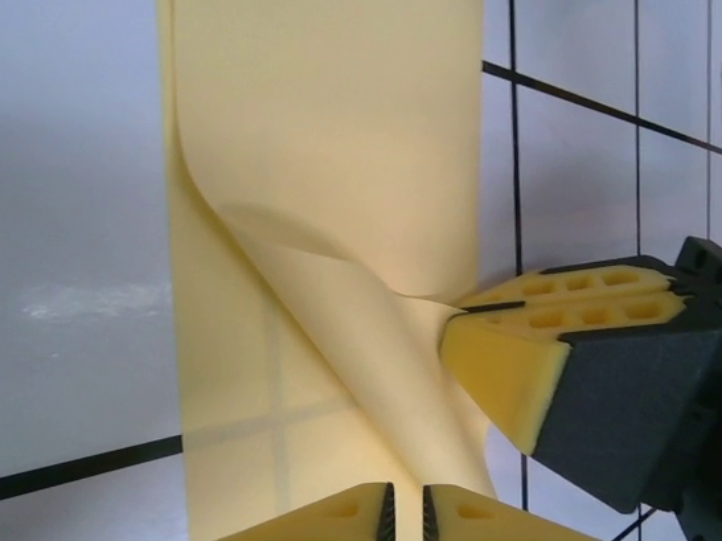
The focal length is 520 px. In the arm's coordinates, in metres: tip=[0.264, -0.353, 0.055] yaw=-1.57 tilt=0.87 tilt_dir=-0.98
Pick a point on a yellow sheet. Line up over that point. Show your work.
Yellow sheet: pixel (320, 114)
Where the gripper would land: (277, 455)
Offset right in the picture ≈ 0.011 m
Offset up in the picture ≈ 0.084 m
Picture right, in the arm's axes = (cos(yaw), sin(yaw)) = (cos(-1.57), sin(-1.57)) = (0.001, -1.000)
Picture up, in the arm's axes = (-sin(yaw), cos(yaw)) = (1.000, 0.001)
Move = offset right * picture right + offset up * picture up = 0.011 * (0.001, -1.000) + 0.084 * (1.000, 0.001) = (0.084, -0.011) m
Target = tip + move = (0.264, -0.353) + (0.084, -0.011) = (0.348, -0.364) m
Distance to move = sqrt(0.084^2 + (-0.011)^2) = 0.085 m
Lined up to begin with (within 0.02 m)? 0.085 >= 0.02, so no
